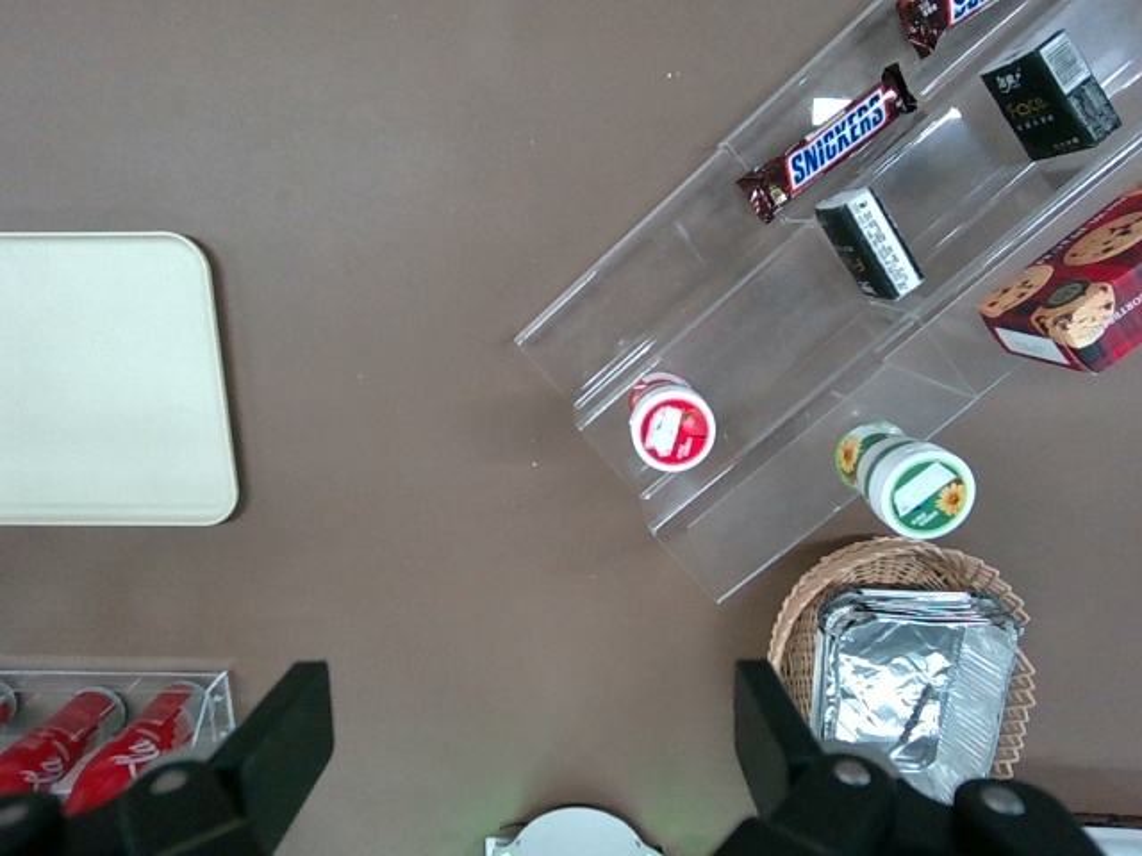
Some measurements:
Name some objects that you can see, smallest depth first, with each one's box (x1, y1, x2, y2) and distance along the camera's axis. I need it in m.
1. white green round container: [835, 423, 976, 539], 0.376 m
2. white red round container: [628, 373, 717, 473], 0.411 m
3. small black box: [815, 187, 924, 300], 0.420 m
4. chocolate bar: [737, 64, 917, 223], 0.490 m
5. silver foil package: [810, 590, 1022, 802], 0.578 m
6. clear plastic shelf: [517, 0, 1142, 599], 0.584 m
7. wicker basket: [769, 539, 1035, 778], 0.618 m

